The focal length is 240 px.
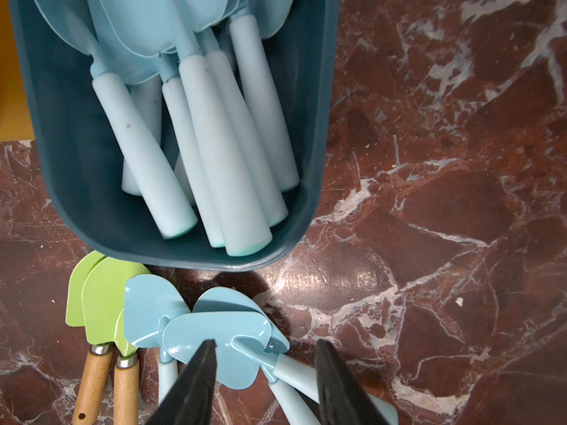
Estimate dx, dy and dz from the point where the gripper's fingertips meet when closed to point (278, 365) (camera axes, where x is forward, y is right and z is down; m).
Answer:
(0.113, 0.002, 0.073)

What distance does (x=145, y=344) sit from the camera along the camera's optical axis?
22.3cm

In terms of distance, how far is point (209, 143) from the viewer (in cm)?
13.1

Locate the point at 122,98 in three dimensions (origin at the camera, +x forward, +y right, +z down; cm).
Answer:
(14.1, -10.0, -6.6)

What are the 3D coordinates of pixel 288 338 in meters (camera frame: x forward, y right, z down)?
(0.224, 0.004, 0.110)

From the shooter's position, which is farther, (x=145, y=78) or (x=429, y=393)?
(x=429, y=393)

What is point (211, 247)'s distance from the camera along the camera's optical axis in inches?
5.93

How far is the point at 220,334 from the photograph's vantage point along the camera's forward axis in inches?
8.26

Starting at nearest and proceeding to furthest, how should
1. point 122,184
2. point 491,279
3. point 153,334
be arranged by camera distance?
point 122,184 → point 491,279 → point 153,334

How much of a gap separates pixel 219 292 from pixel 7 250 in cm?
23.8

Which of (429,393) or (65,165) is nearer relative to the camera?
(65,165)

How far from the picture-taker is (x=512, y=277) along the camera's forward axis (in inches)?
7.68

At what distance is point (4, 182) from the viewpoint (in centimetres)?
21.1

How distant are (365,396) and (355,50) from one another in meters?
0.182

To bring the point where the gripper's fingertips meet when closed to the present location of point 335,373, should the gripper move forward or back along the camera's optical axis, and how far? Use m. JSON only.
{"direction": "back", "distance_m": 0.019}

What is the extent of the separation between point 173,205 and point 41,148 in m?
0.080

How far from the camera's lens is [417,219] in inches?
7.49

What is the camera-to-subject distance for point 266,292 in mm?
215

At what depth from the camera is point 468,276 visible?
19.7 cm

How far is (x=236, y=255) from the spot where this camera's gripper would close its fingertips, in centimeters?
4.9

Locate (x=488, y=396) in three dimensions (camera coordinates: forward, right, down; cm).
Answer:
(22.0, 17.6, 14.9)

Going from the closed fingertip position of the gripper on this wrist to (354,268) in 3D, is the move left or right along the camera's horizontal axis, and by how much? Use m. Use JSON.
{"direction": "right", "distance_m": 0.065}

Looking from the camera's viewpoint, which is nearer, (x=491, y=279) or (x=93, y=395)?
(x=491, y=279)

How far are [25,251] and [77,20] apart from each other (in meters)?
0.228

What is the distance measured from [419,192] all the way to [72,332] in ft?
1.205

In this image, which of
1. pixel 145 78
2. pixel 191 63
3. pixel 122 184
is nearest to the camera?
pixel 191 63

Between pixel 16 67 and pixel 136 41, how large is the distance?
0.068 meters
